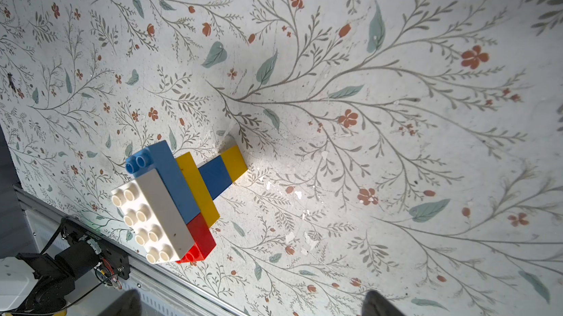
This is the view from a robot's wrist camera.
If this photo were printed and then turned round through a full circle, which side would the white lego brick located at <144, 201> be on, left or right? Left.
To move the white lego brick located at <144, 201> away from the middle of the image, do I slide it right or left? Left.
